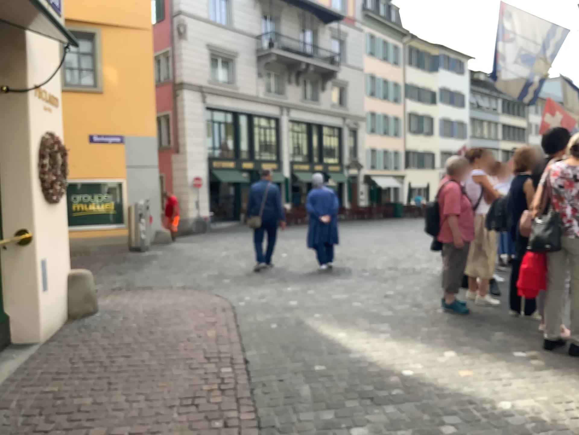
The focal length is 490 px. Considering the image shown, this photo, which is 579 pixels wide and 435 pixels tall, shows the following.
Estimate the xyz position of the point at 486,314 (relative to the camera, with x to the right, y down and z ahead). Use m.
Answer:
(1.95, 0.94, 4.70)

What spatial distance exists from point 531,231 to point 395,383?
1.61 m

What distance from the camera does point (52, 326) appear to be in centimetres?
453

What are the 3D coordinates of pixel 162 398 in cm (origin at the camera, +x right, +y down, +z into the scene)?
(-79, 117, 317)

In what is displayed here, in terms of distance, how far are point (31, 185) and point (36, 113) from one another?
2.12 feet

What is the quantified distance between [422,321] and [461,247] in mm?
857

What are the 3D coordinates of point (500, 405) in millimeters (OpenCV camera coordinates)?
(1241, 1081, 2811)

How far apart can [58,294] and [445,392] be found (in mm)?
3623

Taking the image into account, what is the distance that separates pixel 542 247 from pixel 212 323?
307 cm

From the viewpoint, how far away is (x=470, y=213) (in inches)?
189

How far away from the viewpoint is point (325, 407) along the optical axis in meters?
2.94

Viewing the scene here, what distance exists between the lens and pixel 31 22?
12.0ft

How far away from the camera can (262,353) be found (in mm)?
3969

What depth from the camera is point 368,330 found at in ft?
14.3

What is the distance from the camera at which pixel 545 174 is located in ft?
12.4

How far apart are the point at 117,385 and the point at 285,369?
1183 millimetres

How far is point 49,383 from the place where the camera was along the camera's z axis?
3.46 meters

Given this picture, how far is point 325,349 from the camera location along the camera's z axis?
397cm
